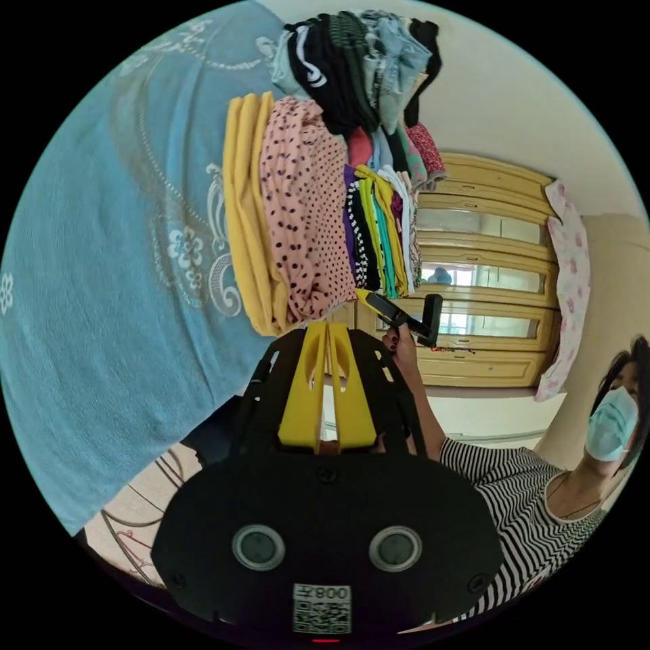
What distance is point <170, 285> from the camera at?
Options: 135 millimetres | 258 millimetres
135 millimetres
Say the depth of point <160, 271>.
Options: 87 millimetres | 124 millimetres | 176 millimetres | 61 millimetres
124 millimetres
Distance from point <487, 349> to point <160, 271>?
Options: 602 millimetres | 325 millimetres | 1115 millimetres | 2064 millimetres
2064 millimetres
